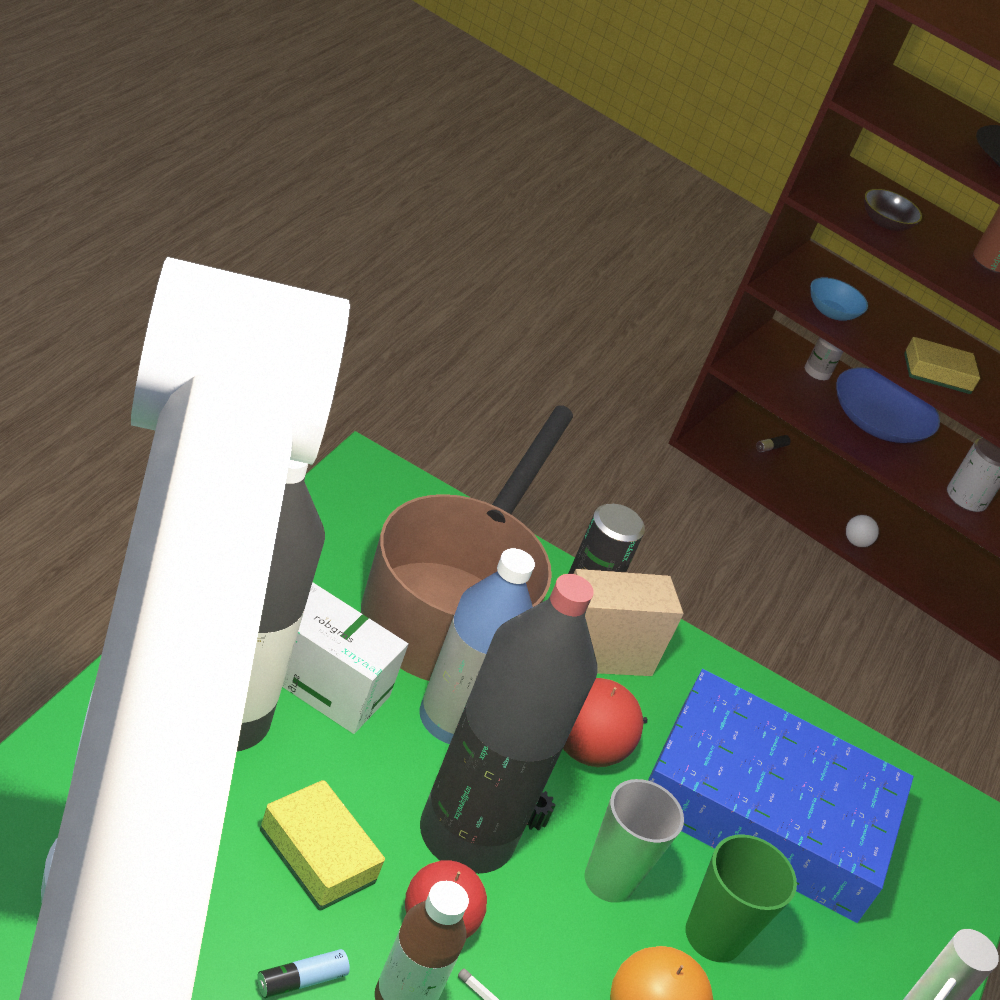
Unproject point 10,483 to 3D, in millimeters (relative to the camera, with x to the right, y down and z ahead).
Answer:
(-735, -25, 2483)

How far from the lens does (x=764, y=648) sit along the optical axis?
2.683 meters

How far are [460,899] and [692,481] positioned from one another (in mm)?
1799

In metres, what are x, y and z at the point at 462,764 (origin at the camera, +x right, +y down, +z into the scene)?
(-0.031, 0.218, 1.361)

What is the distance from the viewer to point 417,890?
4.396ft

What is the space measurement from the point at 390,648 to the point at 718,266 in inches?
87.96

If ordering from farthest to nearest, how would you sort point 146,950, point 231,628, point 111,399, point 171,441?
point 111,399
point 171,441
point 231,628
point 146,950

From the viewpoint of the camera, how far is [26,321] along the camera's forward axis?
2773 mm

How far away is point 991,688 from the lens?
9.084ft

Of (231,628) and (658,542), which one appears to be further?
(658,542)

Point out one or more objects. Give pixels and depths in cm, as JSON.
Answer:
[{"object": "bottle", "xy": [473, 640], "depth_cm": 144.6}, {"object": "battery", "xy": [303, 973], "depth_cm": 128.7}]

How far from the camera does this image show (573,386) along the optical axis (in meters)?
3.077

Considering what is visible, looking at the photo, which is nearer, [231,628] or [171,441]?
[231,628]

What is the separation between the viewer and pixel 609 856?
1408 mm

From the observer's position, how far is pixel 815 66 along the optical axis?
11.774 ft

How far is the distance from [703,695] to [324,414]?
2.642ft

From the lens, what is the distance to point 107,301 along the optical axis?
9.430 ft

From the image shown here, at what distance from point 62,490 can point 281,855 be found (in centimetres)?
125.9
